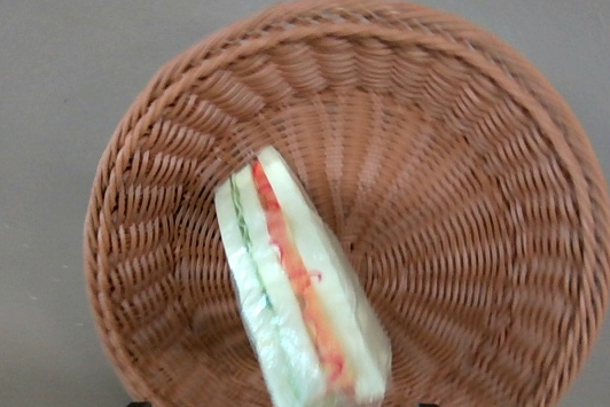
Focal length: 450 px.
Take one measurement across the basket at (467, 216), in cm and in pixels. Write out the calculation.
Real size ≈ 28.7 cm
Edges: (105, 350), (589, 143)
Size in pixels = √((589 - 105)² + (350 - 143)²) = 526 px
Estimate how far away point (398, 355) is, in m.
0.30
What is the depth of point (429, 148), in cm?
26.4
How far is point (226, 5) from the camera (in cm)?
25.7
